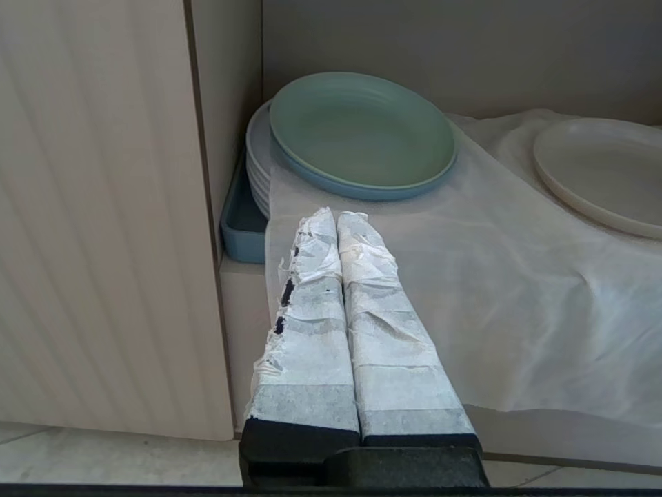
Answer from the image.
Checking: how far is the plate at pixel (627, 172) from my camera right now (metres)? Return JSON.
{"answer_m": 0.488}
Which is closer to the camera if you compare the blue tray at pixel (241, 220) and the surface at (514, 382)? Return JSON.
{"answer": "blue tray at pixel (241, 220)"}
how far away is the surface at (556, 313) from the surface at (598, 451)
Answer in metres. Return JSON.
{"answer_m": 0.431}
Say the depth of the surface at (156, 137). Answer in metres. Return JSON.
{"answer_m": 0.279}
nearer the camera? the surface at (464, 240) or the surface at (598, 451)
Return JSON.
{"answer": "surface at (464, 240)"}
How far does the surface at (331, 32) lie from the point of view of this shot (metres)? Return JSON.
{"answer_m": 0.595}
